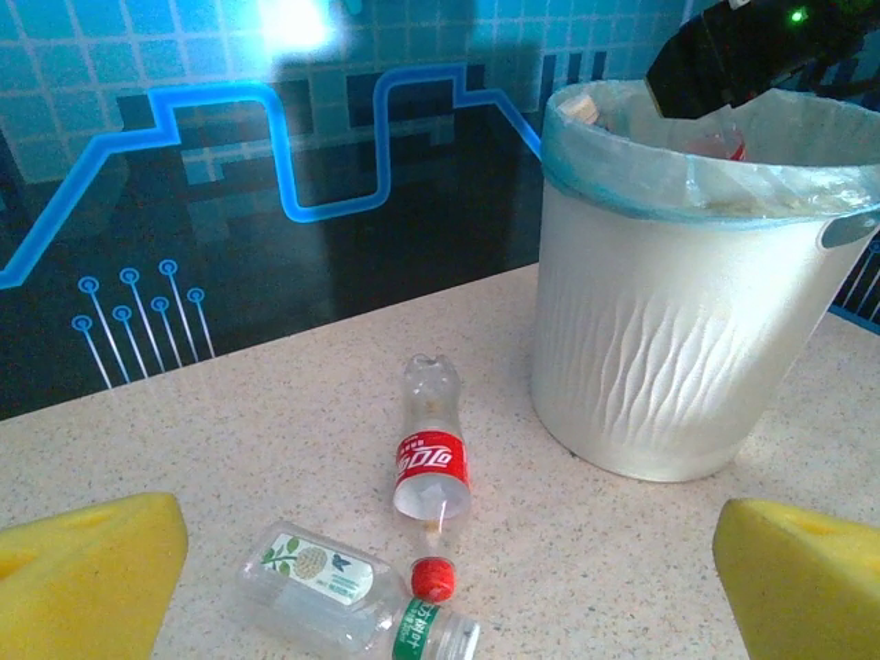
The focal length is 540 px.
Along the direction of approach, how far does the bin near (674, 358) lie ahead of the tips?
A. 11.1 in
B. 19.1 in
A. 11.1 in
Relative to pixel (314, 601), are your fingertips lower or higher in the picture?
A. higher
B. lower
A. higher
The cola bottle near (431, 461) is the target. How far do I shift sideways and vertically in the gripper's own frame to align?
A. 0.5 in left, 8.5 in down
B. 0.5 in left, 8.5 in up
A. 0.5 in left, 8.5 in down
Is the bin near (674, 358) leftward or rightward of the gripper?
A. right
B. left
A. right
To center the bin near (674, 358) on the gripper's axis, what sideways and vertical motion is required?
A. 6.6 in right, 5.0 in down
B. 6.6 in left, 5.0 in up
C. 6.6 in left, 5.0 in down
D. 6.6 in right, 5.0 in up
A. 6.6 in right, 5.0 in down
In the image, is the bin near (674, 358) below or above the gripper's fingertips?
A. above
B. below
A. above
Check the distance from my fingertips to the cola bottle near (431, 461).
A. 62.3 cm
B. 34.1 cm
B. 34.1 cm
